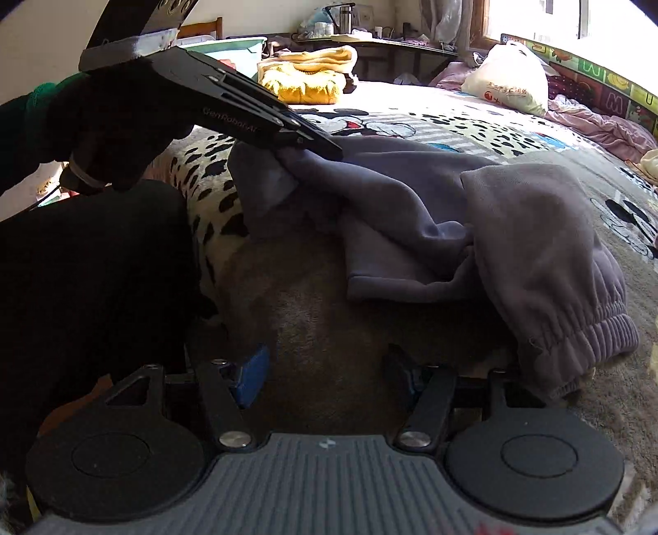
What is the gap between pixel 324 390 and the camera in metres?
0.153

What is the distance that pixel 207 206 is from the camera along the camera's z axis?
287mm

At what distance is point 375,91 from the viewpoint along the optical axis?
2.547 feet

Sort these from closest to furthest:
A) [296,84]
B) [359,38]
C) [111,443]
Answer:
[111,443], [296,84], [359,38]

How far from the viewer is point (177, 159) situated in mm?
391

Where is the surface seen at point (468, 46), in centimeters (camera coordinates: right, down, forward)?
(92.7, -149.6, 139.3)

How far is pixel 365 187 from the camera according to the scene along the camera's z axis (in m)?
0.159

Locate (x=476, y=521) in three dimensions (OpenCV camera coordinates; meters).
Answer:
(0.024, 0.039, 0.033)

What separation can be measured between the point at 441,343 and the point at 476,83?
1292 millimetres

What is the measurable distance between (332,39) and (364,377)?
1.627 metres

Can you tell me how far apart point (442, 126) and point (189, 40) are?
154.8 cm

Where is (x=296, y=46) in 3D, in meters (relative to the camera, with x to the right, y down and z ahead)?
(-0.158, -1.274, 1.331)

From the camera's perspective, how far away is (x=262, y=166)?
189 millimetres

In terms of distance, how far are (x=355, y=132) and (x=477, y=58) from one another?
135.4cm

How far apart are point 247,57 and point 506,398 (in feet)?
5.018

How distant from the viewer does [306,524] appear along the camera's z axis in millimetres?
36

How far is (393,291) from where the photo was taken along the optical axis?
0.147 meters

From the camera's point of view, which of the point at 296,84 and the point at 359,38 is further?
the point at 359,38

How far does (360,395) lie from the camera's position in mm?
147

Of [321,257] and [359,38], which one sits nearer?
[321,257]

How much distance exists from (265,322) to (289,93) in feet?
1.807

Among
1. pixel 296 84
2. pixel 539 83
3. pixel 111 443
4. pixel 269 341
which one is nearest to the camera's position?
pixel 111 443

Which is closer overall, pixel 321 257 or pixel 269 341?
pixel 269 341
